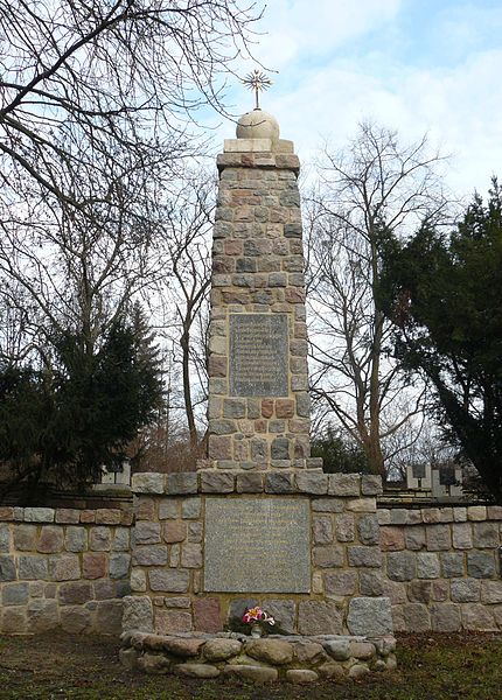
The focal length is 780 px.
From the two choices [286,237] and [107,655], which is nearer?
[107,655]

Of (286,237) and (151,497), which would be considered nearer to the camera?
(151,497)

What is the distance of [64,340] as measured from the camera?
593 inches

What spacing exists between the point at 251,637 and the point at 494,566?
113 inches

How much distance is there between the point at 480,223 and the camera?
17.9m

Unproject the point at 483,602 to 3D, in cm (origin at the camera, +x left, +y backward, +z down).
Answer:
(-218, -730, 237)

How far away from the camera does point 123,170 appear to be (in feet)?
19.9

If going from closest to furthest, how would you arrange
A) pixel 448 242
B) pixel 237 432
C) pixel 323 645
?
pixel 323 645 < pixel 237 432 < pixel 448 242

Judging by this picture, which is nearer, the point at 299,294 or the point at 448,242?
the point at 299,294

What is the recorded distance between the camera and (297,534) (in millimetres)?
6266

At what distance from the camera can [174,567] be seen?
6219 mm

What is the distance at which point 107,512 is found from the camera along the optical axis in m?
7.55

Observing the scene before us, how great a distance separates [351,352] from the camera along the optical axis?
2139cm

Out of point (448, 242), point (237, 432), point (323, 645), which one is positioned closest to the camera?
point (323, 645)

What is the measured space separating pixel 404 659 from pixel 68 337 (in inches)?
400

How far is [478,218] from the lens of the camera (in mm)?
17859

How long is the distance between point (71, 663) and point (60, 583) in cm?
159

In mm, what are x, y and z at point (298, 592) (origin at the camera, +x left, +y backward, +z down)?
(-373, -6141, 1911)

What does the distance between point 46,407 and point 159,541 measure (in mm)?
8441

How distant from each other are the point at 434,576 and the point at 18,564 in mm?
3907

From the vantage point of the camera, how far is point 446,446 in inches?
716

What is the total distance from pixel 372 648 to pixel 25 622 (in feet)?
10.8

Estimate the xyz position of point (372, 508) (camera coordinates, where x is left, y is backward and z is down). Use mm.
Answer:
(-991, -6324, 1285)
